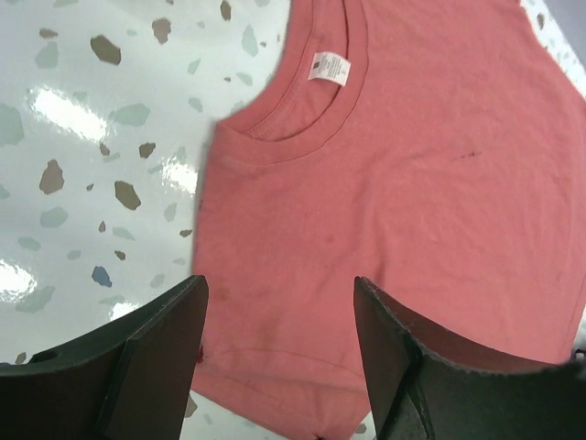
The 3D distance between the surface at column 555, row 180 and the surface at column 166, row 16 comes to 523 mm.
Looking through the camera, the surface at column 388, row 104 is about 338 mm away.
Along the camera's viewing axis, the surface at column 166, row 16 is 238 mm out.
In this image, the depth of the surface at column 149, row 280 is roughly 247 mm.
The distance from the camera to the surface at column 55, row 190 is 215 mm.
